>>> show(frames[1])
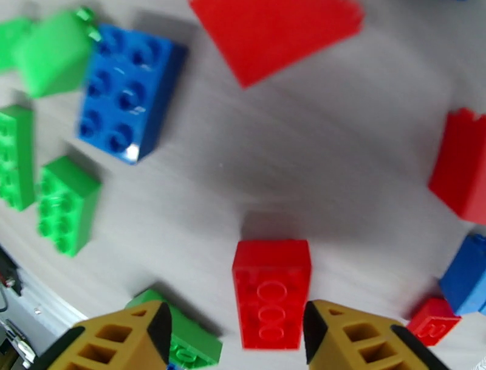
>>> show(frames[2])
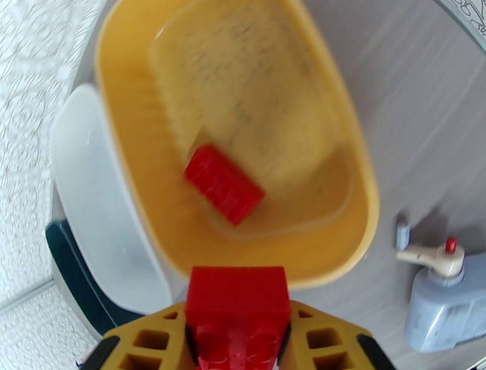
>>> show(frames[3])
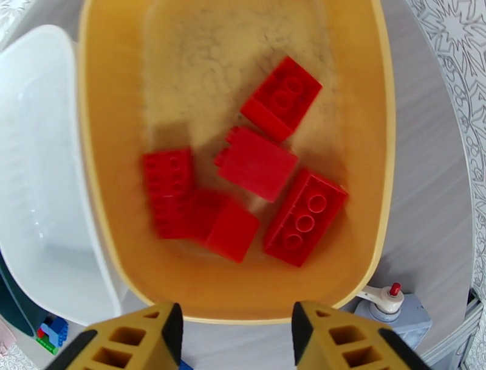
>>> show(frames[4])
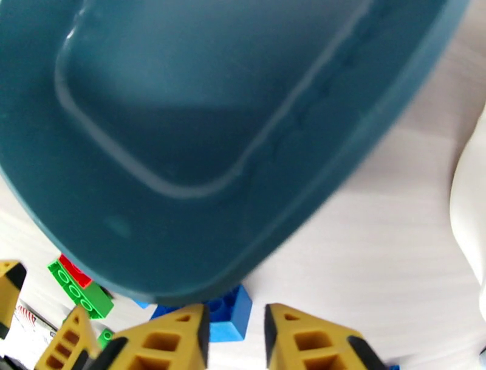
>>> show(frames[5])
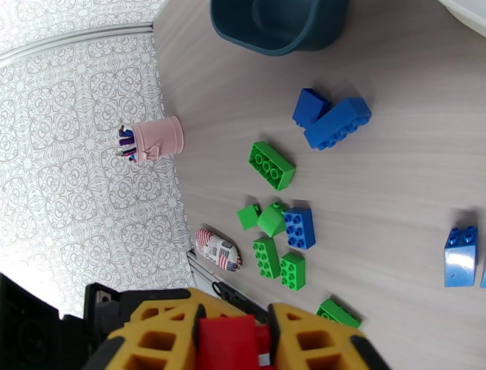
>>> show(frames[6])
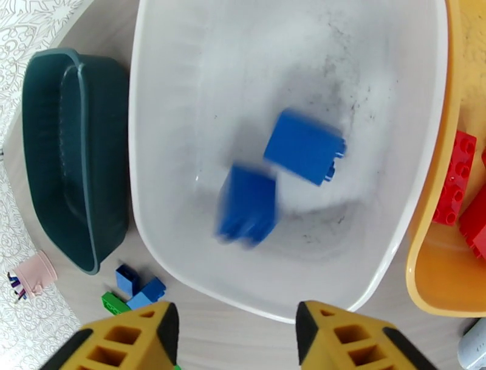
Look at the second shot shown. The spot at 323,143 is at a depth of 0.173 m.
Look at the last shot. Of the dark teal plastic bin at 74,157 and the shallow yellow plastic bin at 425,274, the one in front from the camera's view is the shallow yellow plastic bin.
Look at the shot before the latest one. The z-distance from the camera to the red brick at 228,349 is 0.069 m.
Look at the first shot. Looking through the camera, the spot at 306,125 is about 0.093 m away.
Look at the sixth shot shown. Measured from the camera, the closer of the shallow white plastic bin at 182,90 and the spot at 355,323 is the spot at 355,323.
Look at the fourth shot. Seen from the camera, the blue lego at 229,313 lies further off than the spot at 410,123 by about 0.032 m.
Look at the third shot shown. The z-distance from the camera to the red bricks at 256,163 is 0.141 m.
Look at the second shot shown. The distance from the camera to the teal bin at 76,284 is 0.420 m.
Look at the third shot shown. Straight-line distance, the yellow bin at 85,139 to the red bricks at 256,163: 0.097 m.
